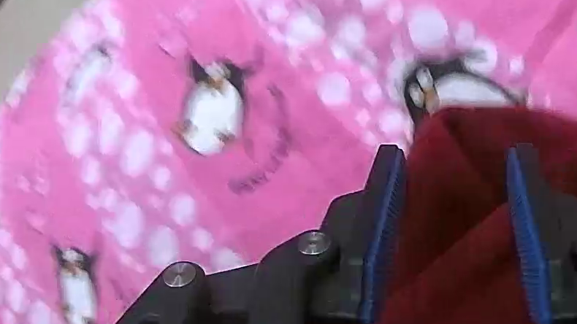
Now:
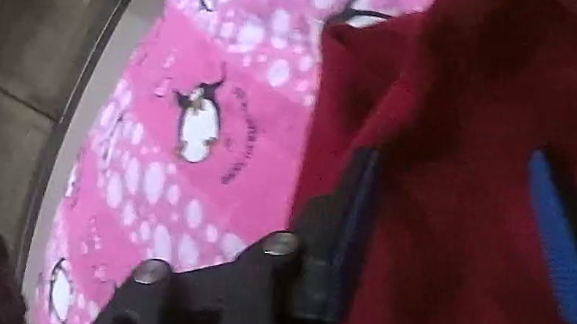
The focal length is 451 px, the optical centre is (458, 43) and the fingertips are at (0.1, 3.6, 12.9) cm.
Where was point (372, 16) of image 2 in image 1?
[488, 87]
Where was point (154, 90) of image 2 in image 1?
[159, 42]
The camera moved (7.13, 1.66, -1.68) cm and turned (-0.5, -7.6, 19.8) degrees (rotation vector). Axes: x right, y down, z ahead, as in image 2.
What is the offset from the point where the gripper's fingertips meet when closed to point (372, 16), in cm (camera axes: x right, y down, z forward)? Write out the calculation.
Same point in image 1: (488, 87)
Lens distortion: small
With the camera's turn undone = (488, 87) rotated by (0.5, 7.6, -19.8) degrees = (561, 61)
Shift in x = 561 - 372 = 189 px
Pixels from centre = 561 - 458 = 103 px
Depth = (focal length × move right - pixels from centre × move ahead) / shift = (451 × 7.13 - 103 × (-1.68)) / 189 = (3215.63 - (-173.04)) / 189 = 3388.67 / 189 = 17.9 cm
Right of the camera = (x - centre x) × depth / focal length = (372 - 458) × 17.9 / 451 = -3.4 cm
Down from the camera = (y - centre y) × depth / focal length = (16 - 43) × 17.9 / 451 = -1.1 cm
From the fingertips = (right, down, depth) - fingertips = (-3.4, -1.1, 17.9) - (0.1, 3.6, 12.9) = (-3.5, -4.7, 5.0) cm
Between the fingers? no
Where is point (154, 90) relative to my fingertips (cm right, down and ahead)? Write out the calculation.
Same point in image 1: (159, 42)
Lens distortion: too large to triangulate
Depth by eye ≈ 24.0 cm
Right of the camera ≈ -19.5 cm
Down from the camera ≈ 3.0 cm
From the fingertips = (right, down, depth) - fingertips = (-19.5, 3.0, 24.0) - (0.1, 3.6, 12.9) = (-19.6, -0.6, 11.1) cm
Between the fingers? no
